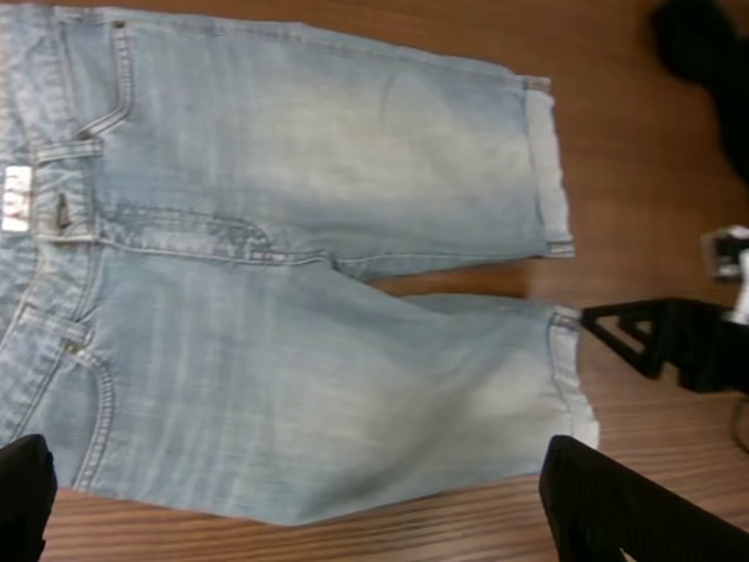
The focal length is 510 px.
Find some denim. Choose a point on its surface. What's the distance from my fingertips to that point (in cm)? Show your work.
Where the fingertips would meet: pixel (297, 461), depth ≈ 9.5 cm
Denim: pixel (275, 163), depth ≈ 44.9 cm
Ahead = object depth - fingertip depth = 44.9 - 9.5 = 35.4 cm
Right of the fingertips ≈ -2.3 cm
Down from the fingertips ≈ -13.9 cm
Distance = √(ahead² + right² + down²) = √(35.4² + (-2.3)² + (-13.9)²) = 38.1 cm
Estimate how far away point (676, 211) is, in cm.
57.8
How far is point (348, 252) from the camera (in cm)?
45.5
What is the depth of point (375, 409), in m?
0.430
